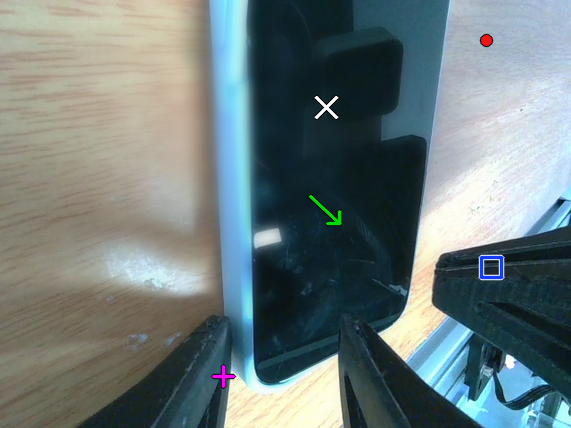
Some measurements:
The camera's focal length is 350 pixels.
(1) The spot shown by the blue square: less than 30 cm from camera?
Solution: yes
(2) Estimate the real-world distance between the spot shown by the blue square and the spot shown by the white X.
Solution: 7.9 cm
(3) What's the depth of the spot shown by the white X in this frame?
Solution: 9.0 cm
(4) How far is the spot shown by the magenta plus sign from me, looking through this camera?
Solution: 9.3 cm
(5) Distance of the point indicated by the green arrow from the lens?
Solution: 10.6 cm
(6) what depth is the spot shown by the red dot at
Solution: 18.6 cm
